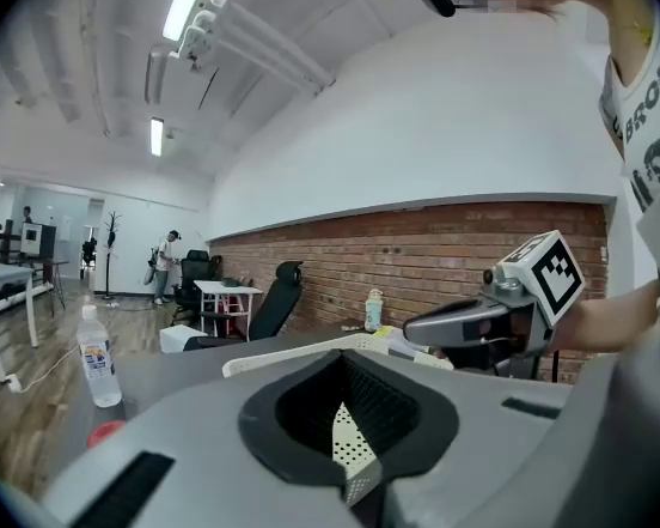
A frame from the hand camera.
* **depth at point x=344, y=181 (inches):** 43
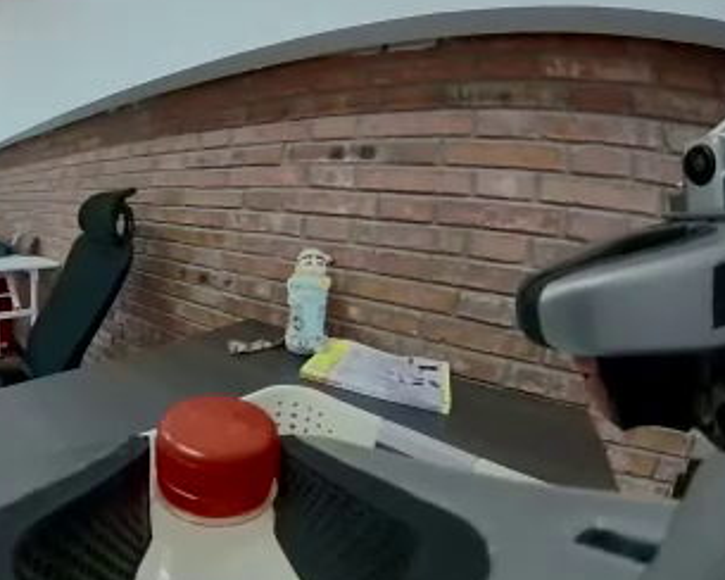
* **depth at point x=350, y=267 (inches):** 34
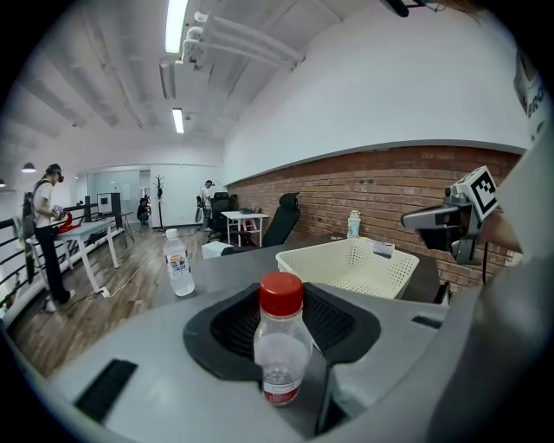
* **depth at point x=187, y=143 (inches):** 140
